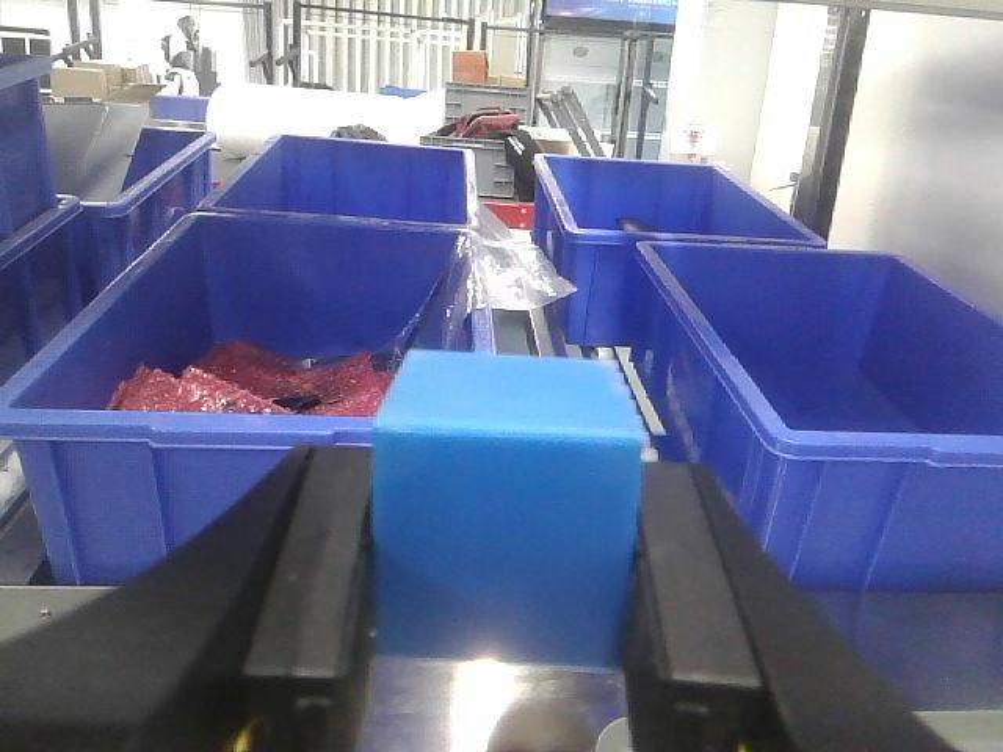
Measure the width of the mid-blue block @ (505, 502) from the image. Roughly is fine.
3 centimeters.
